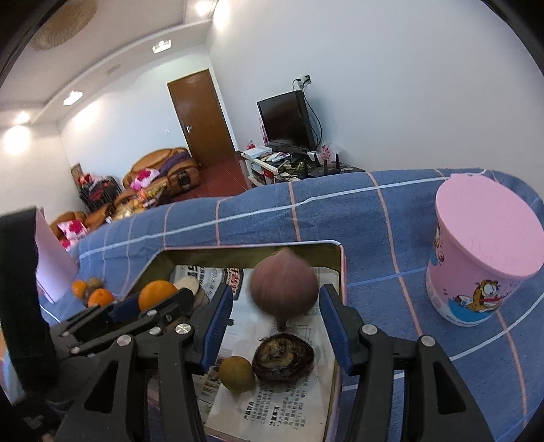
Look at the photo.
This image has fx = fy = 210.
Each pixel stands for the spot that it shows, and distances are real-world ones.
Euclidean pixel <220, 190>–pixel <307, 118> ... 1780 mm
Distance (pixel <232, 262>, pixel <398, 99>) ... 1002 mm
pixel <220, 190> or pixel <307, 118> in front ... pixel <307, 118>
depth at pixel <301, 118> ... 1250 mm
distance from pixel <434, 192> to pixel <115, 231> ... 477 mm
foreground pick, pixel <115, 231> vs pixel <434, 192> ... pixel <434, 192>
